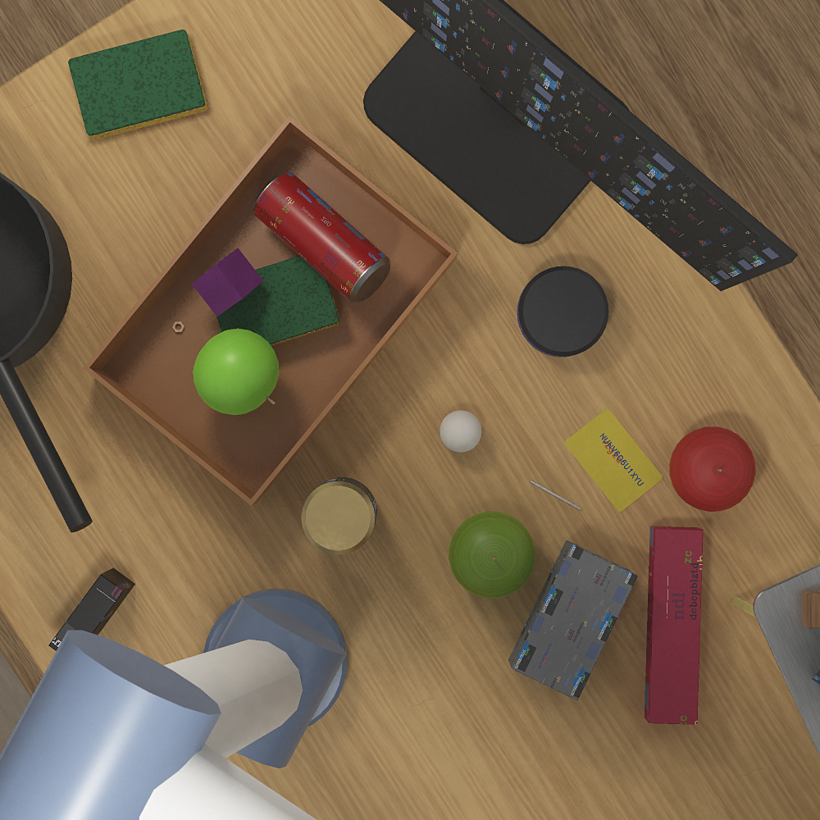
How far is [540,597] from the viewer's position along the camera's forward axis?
72.49 inches

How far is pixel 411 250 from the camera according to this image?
1.861 m

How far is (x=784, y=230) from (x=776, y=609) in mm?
918

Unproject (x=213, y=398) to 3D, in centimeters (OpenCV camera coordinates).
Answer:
(-17.8, -1.0, 176.2)

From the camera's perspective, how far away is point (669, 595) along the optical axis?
5.992ft

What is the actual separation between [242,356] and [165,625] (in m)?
0.290

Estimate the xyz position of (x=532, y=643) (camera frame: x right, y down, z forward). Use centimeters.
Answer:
(11.3, 21.5, 179.3)

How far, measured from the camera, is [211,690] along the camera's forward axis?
4.348 ft

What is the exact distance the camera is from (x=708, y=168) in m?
2.475

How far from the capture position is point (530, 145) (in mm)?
1854

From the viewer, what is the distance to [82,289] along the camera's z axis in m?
1.864

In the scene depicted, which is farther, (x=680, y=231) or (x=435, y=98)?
(x=435, y=98)

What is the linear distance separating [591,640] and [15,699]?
2.968 ft

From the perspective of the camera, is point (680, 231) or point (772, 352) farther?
point (772, 352)

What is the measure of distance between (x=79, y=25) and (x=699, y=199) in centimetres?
121.7

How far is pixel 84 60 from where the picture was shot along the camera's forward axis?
183.2cm

